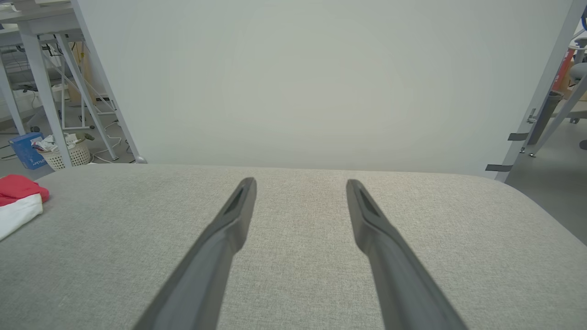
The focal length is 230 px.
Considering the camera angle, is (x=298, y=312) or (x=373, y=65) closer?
(x=298, y=312)

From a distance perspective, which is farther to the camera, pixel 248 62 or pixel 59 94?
pixel 59 94

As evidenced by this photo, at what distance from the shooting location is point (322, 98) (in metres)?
0.595

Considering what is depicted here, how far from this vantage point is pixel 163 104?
70.6 centimetres

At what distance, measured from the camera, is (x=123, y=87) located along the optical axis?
2.308ft

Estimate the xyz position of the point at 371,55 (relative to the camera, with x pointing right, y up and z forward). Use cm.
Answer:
(18.4, 25.4, 52.1)

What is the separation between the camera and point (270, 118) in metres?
0.653

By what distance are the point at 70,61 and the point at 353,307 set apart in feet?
5.556

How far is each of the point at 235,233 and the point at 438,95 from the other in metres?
0.618

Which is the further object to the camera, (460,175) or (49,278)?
(460,175)

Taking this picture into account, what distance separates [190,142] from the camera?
29.99 inches

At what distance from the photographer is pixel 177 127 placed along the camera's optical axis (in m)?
0.740

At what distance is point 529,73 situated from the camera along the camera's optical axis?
18.69 inches

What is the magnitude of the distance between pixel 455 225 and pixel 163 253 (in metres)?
0.406

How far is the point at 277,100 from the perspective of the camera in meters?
0.623

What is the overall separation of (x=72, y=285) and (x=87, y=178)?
32.2 cm

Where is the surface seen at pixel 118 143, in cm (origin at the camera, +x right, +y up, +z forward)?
(-128.9, 15.6, 163.5)

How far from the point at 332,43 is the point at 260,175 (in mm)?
352

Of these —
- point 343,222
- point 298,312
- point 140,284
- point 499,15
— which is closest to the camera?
point 298,312

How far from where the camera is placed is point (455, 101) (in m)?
0.536

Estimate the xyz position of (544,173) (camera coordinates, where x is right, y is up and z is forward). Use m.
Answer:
(1.312, -0.045, 1.111)

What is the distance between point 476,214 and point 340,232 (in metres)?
0.222

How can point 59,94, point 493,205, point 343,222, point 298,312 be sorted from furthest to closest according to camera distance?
point 59,94
point 493,205
point 343,222
point 298,312
